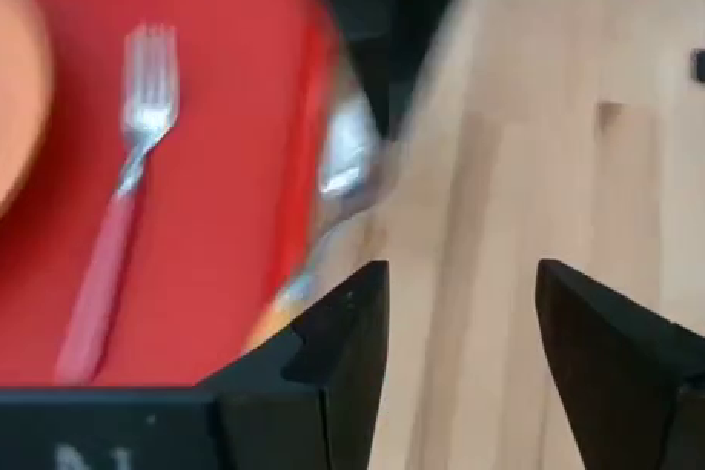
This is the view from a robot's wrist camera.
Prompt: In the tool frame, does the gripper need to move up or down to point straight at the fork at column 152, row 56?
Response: Up

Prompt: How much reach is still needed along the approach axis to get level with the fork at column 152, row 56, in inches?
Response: 8.7 inches

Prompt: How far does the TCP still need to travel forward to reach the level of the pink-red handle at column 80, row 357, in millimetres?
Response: 106 millimetres

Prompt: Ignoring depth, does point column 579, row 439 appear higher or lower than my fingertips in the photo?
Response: Lower

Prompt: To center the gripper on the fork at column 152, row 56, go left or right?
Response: Left

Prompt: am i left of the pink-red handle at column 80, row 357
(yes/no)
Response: No

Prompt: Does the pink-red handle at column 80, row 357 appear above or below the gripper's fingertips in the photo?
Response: Below

